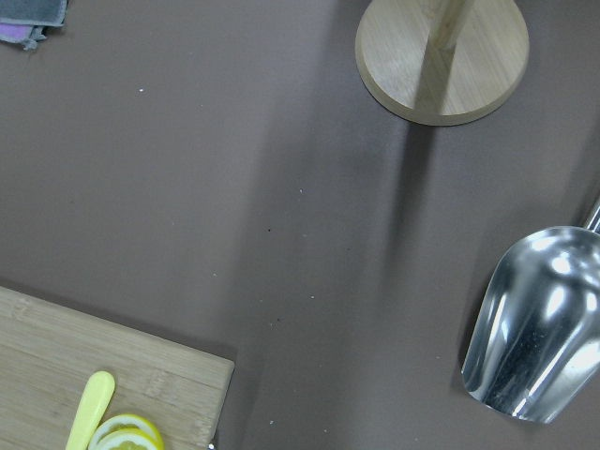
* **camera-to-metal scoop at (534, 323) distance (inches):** 12
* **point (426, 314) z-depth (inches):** 14
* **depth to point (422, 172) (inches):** 15
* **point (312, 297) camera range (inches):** 14
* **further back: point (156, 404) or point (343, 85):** point (343, 85)
